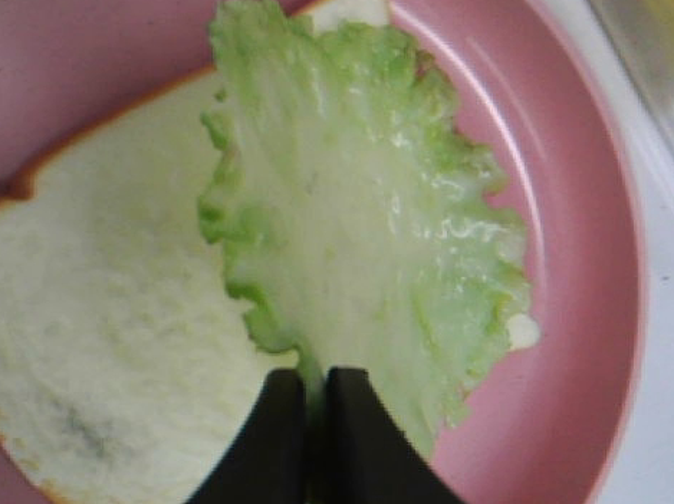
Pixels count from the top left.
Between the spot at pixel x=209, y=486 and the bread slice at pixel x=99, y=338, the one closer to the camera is the spot at pixel x=209, y=486.
